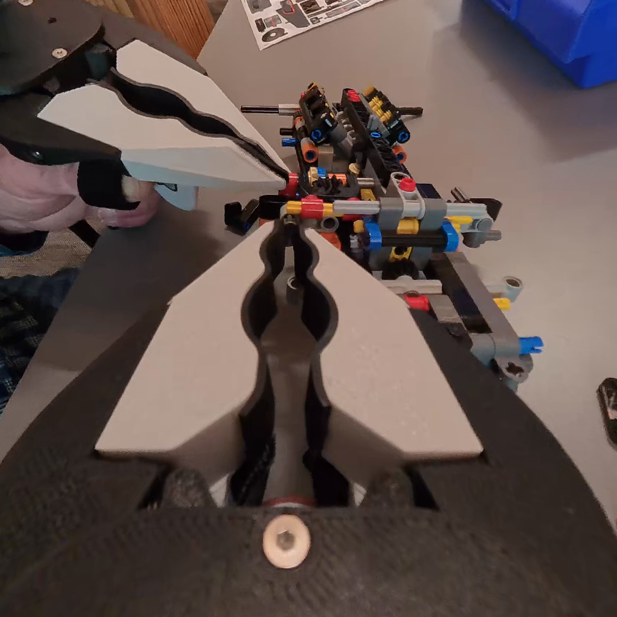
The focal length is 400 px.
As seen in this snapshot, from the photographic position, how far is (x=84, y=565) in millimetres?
50

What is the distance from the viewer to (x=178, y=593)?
48mm

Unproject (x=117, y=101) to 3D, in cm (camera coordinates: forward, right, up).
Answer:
(15.3, -8.0, 8.8)

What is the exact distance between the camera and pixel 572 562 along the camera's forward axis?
5.7cm

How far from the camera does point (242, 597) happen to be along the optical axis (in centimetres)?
4.8

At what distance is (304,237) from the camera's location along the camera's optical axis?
12.0 centimetres

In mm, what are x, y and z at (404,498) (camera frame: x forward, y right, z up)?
(61, 13, -27)

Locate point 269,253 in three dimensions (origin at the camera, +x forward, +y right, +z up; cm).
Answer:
(11.6, -1.2, 1.8)

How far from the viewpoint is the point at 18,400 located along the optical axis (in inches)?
8.56

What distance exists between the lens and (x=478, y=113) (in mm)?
243

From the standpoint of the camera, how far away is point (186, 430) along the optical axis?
0.068 meters

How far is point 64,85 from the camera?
0.529 ft
